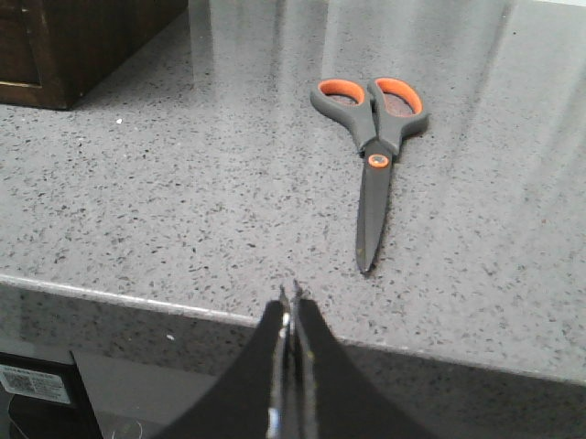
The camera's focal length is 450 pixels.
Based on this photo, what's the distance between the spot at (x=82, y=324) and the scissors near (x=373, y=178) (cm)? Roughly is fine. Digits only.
15
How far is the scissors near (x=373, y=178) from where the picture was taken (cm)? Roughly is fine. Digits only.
24
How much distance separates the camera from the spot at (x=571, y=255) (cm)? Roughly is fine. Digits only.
21
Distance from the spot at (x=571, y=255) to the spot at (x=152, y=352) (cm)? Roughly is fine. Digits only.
19
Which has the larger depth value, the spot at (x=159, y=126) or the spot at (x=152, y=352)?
spot at (x=159, y=126)
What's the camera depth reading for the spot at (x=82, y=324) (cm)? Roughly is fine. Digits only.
18
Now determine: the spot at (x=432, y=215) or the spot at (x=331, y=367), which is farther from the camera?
spot at (x=432, y=215)
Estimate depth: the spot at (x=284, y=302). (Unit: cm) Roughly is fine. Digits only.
17
